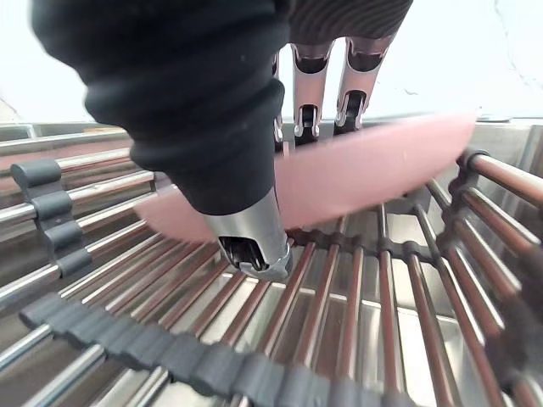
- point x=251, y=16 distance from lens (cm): 4
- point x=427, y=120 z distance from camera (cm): 8
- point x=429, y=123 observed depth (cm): 8
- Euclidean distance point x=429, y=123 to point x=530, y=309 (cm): 6
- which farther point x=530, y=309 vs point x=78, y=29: point x=530, y=309
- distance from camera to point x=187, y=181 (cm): 5
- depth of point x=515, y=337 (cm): 7
